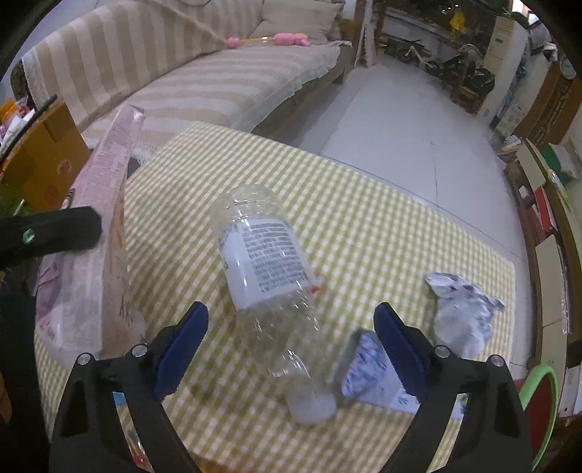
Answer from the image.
> Estimate the camera's range to the surface at 281,427. I need it in mm. Number only.
121
> Where along the depth axis is the surface at 451,93, counting from the camera? I need it in mm. Number only.
1753
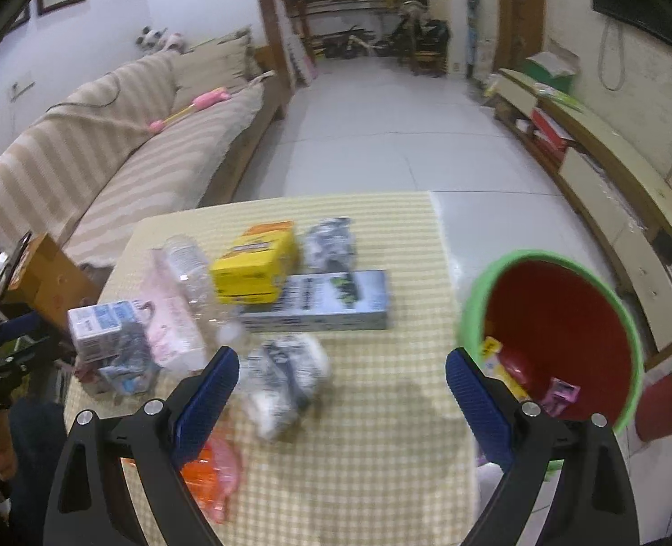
> Estimate the camera's range to the surface at 131,311. I need it in mm. Number only.
254
> Where along the depth axis is the surface at 266,264, counting from the camera? I need it in mm. Number only.
209
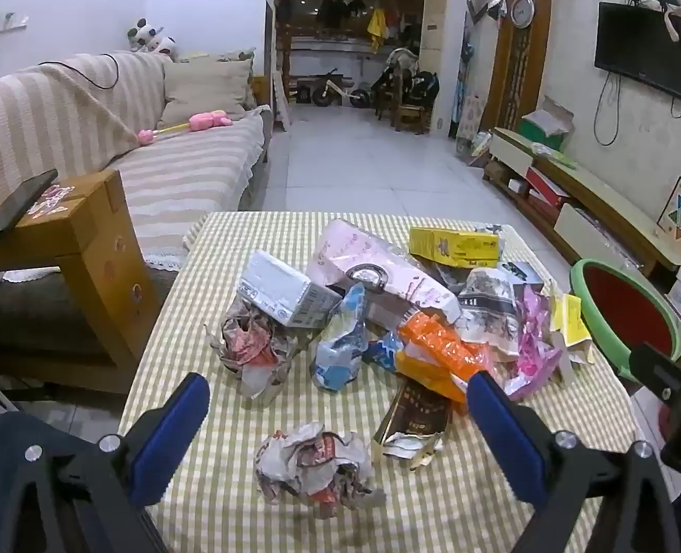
> Estimate the camera's range to the surface at 323,209. I need it in mm. Number only.
1443
> Where along the depth axis is the surface at 393,129, counting from the camera? I need it in mm. Number only.
2961
